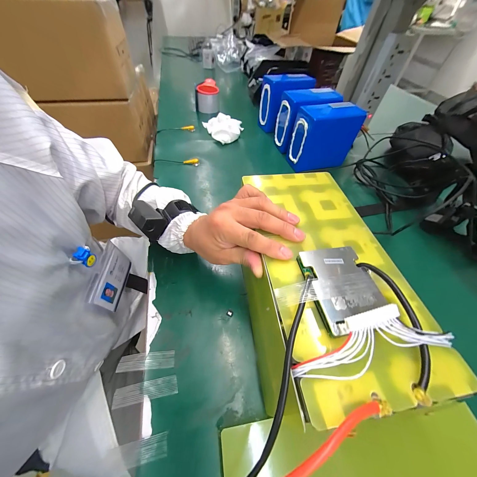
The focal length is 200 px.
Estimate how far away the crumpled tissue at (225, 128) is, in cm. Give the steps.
Edge pixels: (211, 137), (241, 121)
Real span ~ 11.4 cm
Apparent span = sqrt((241 - 211)**2 + (137 - 121)**2) = 34 px
Depth = focal length * real span / apparent span = 200 * 11.4 / 34 = 67.1 cm
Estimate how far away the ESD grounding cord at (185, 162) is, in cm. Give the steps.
Edge pixels: (154, 161), (199, 161)
Real span ~ 12.5 cm
Apparent span = 199 - 154 = 45 px
Depth = focal length * real span / apparent span = 200 * 12.5 / 45 = 55.6 cm
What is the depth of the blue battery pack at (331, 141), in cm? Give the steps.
Edge pixels: (293, 170), (366, 112)
Real span ~ 24.9 cm
Apparent span = sqrt((366 - 293)**2 + (170 - 112)**2) = 93 px
Depth = focal length * real span / apparent span = 200 * 24.9 / 93 = 53.5 cm
